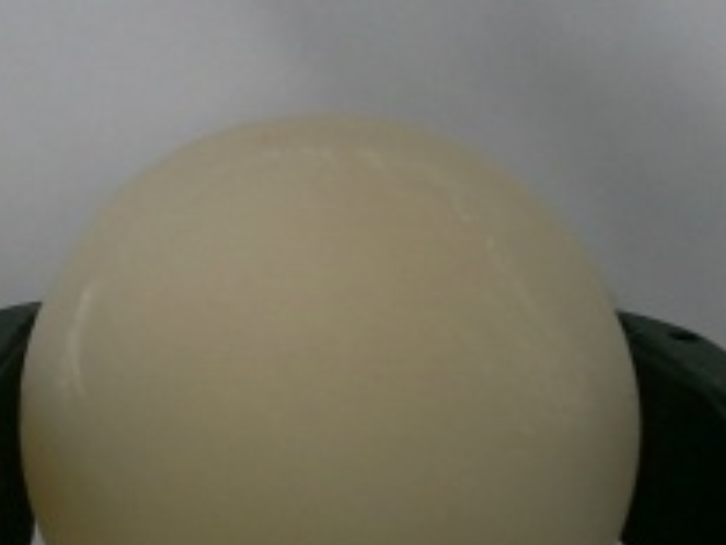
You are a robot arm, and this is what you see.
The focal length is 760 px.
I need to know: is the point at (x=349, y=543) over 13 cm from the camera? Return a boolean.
False
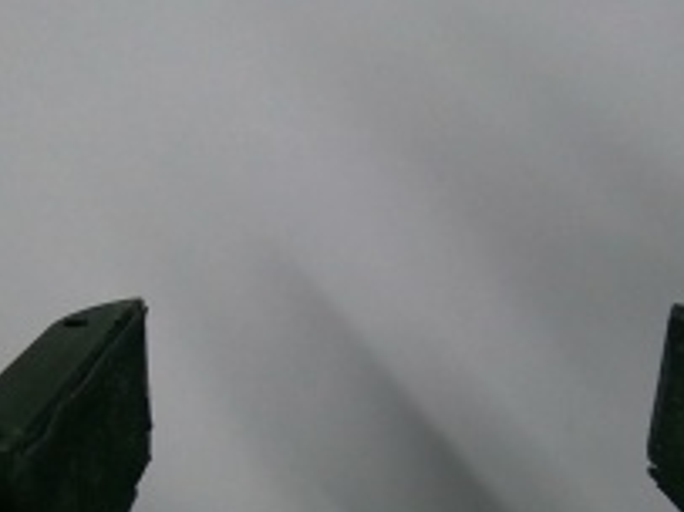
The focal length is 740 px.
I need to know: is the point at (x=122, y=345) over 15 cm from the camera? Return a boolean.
False
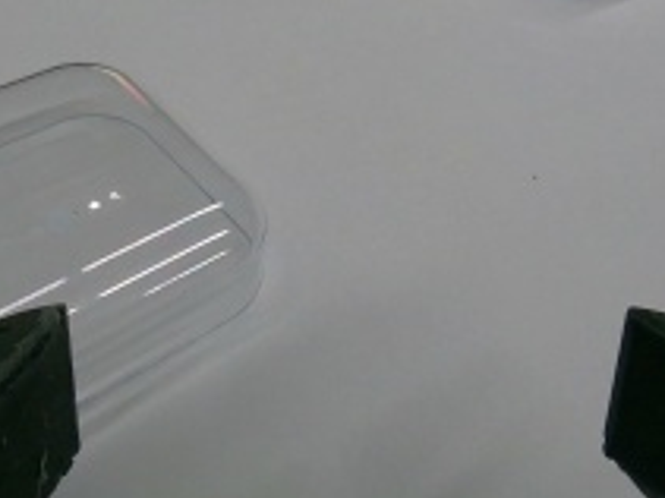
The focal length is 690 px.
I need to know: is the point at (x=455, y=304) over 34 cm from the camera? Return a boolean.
False
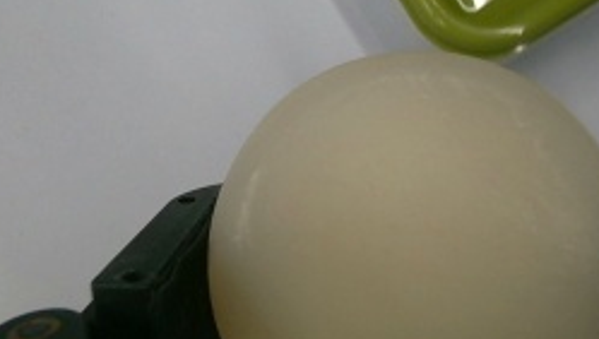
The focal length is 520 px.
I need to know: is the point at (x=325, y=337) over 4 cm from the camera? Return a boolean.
True
